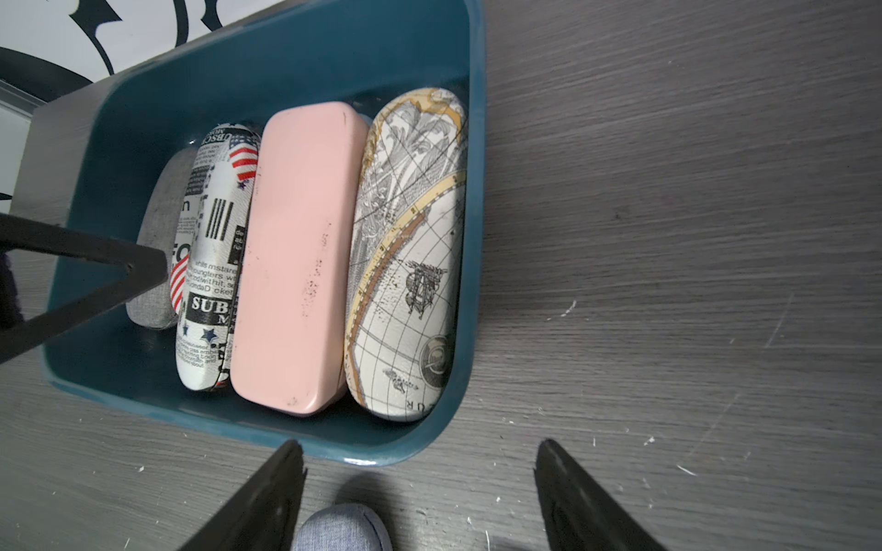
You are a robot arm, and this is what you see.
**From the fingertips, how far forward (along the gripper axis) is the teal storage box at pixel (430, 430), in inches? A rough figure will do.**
1

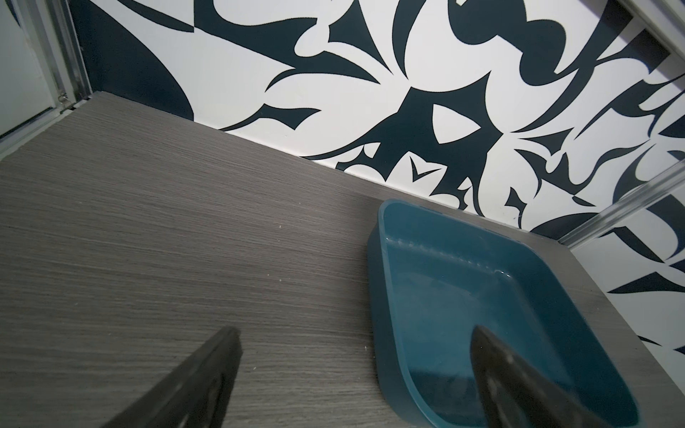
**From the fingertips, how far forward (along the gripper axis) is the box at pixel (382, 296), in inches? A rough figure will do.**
5

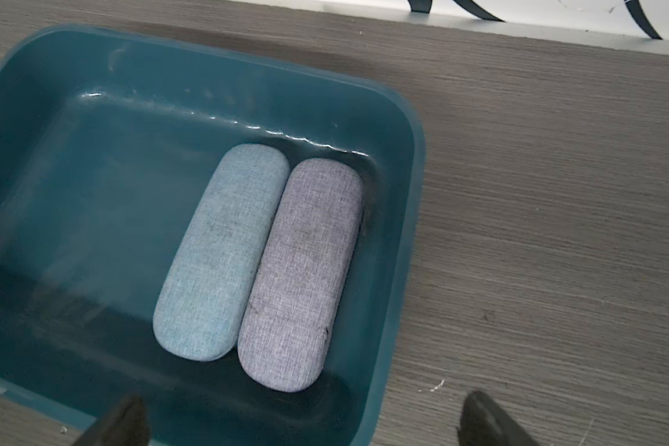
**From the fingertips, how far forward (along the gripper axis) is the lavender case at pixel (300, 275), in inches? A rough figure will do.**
6

